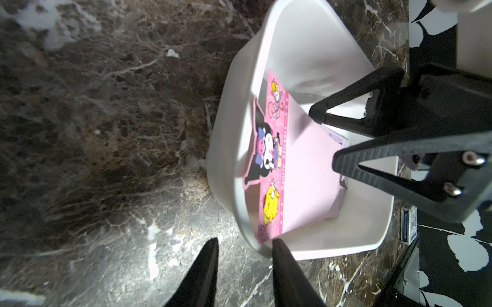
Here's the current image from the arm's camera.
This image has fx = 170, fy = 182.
Robot, how far are your fingertips from the pink sticker sheet located at x=265, y=172?
Answer: 4.2 centimetres.
Robot, how far are your fingertips from the white storage box located at x=303, y=44?
Answer: 15.0 centimetres.
